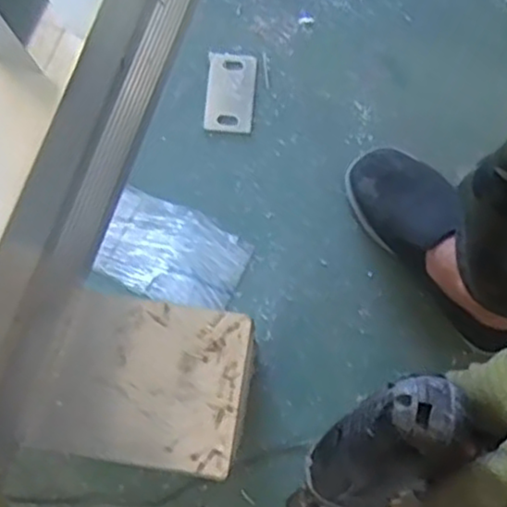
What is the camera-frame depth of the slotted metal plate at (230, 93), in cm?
83.9
